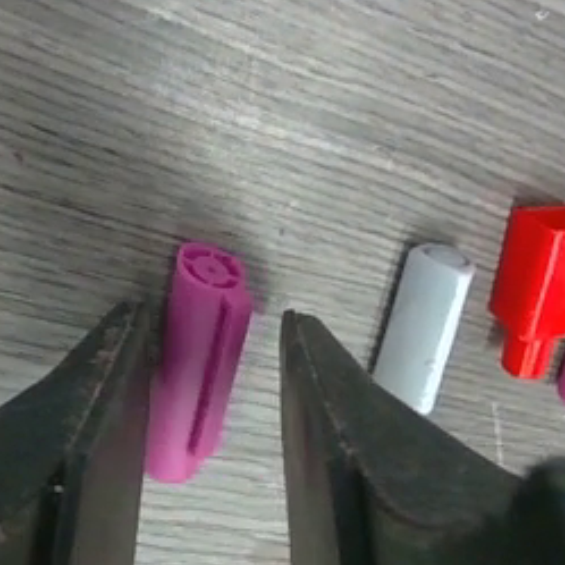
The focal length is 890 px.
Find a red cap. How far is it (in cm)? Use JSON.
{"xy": [552, 241], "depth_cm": 16.3}
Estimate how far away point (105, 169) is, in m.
0.138
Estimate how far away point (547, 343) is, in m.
0.175
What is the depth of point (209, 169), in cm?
14.4
